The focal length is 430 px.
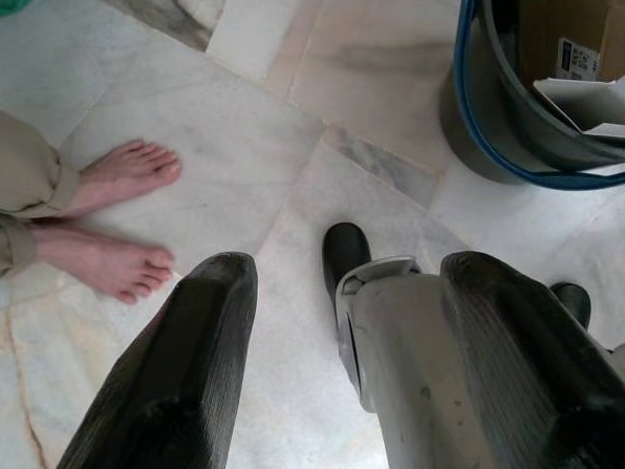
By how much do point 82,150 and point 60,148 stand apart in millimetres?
36

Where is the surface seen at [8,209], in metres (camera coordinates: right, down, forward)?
(-0.354, -0.029, 0.499)

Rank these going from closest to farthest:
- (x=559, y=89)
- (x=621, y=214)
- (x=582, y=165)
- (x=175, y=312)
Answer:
(x=175, y=312) < (x=559, y=89) < (x=582, y=165) < (x=621, y=214)

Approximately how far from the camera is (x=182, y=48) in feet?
2.246

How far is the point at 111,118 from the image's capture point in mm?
684

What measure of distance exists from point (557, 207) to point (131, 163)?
2.133 ft

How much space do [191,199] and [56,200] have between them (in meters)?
0.189

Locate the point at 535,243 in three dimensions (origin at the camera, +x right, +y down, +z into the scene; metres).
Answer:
(0.337, 0.015, 0.637)

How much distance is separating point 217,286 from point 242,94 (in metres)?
0.648

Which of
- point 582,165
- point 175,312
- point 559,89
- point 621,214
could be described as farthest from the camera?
point 621,214

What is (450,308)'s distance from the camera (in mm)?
97

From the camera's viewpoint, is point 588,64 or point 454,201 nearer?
point 588,64

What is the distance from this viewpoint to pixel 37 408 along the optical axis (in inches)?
26.20

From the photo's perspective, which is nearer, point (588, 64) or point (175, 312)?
point (175, 312)

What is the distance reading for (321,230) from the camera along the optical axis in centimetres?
65.4

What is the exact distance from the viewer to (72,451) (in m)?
0.056

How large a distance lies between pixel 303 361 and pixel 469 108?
1.372ft

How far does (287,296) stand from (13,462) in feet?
1.637

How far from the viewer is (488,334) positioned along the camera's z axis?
2.98 inches

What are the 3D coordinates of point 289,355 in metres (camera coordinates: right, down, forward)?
(-0.034, 0.183, 0.643)

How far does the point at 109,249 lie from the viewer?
632mm

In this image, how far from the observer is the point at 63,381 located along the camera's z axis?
2.184 ft
